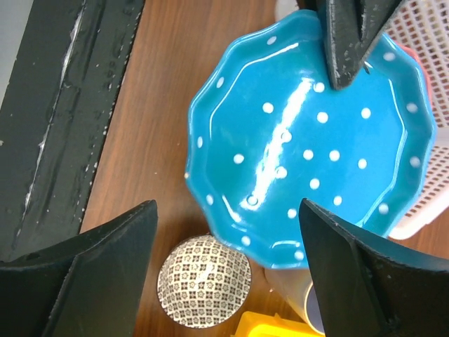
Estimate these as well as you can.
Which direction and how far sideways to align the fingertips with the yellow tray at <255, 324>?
3.4 centimeters to the right
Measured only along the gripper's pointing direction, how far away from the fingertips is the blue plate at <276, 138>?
7.2 centimeters
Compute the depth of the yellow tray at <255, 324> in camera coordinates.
35.9 centimeters
